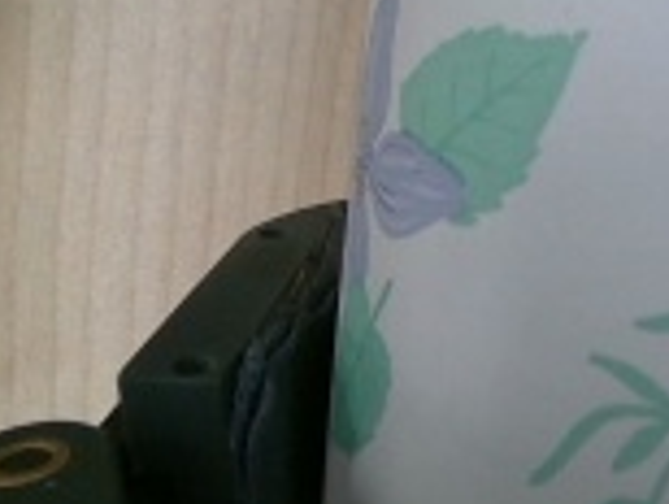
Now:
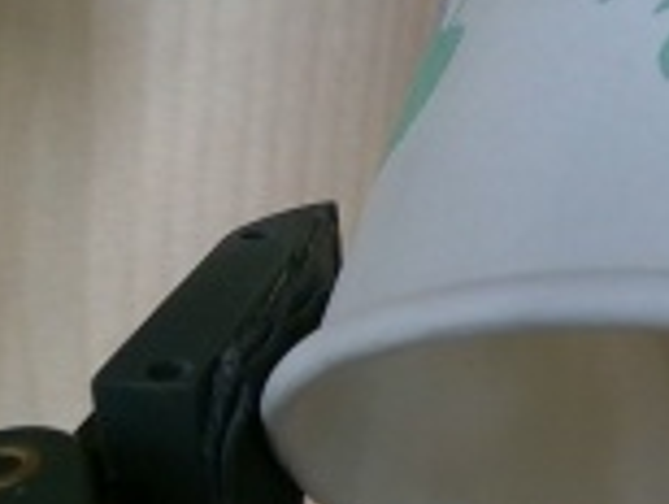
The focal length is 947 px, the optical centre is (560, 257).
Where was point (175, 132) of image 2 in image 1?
[65, 120]
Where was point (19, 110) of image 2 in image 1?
out of view
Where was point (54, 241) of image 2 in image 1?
out of view
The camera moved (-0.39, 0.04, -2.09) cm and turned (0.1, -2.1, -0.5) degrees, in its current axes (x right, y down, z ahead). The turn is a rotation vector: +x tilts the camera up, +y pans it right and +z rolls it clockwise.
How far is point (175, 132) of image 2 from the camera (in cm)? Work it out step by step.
In image 1: (65, 120)
Lens distortion: small
With the camera's turn undone = (65, 120) rotated by (-0.1, 2.1, 0.5) degrees = (110, 120)
Shift in x = 110 - 175 = -65 px
Pixels from centre = 110 - 560 = -450 px
Depth = (focal length · move right - pixels from centre · move ahead) / shift = (947 · (-0.39) - (-450) · (-2.09)) / (-65) = (-369.33 - 940.5) / (-65) = -1309.83 / (-65) = 20.2 cm
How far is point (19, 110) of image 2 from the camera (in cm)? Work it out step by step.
In image 1: out of view, so can't triangulate
Estimated depth ≈ 19.2 cm
